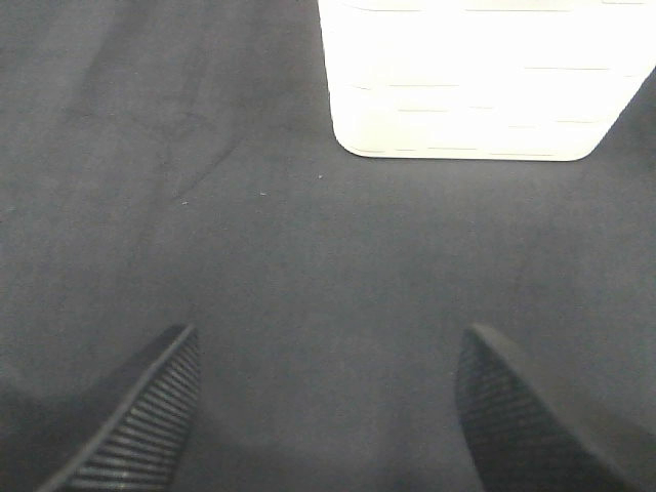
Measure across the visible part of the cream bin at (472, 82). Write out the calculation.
Physical size ≈ 21.0 cm
Edges: (327, 80), (645, 80)
Size in pixels = 645 − 327 = 318 px
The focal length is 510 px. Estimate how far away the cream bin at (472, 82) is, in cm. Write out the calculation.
Distance = focal length × physical size / size in pixels = 510 × 21.0 / 318 = 33.7 cm
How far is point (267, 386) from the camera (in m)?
0.33
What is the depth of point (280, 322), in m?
0.35
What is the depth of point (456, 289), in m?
0.36
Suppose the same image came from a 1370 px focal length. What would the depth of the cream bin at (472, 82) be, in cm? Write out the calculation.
Distance = focal length × physical size / size in pixels = 1370 × 21.0 / 318 = 90.5 cm
